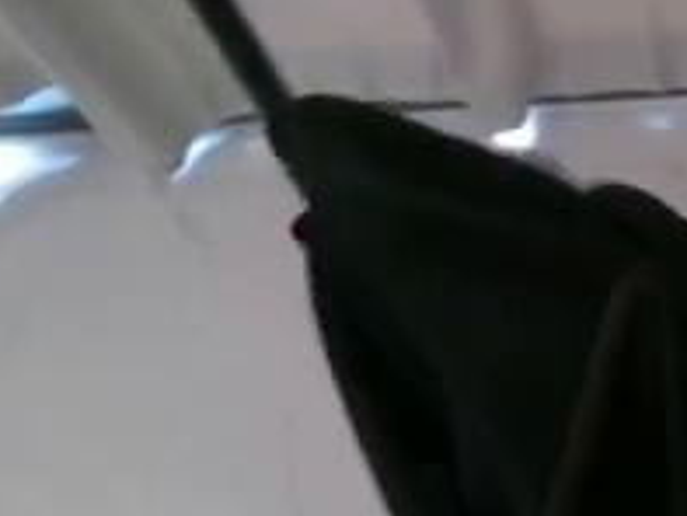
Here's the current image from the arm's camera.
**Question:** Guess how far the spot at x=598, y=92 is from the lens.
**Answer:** The spot at x=598, y=92 is at a depth of 1.64 m.

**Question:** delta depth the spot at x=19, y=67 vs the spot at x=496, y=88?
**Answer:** The spot at x=19, y=67 is more remote from the camera than the spot at x=496, y=88 by 0.29 m.

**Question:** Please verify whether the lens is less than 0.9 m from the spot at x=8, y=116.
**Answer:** No.

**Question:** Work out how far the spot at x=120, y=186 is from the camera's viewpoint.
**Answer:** Along the camera's viewing axis, the spot at x=120, y=186 is 1.89 m out.

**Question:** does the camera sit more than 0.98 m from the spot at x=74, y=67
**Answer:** Yes.

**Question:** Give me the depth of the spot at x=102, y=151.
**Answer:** The camera sees the spot at x=102, y=151 at a depth of 1.95 m.

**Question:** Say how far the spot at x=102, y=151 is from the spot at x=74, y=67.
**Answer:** From the spot at x=102, y=151 to the spot at x=74, y=67 it is 0.25 m.

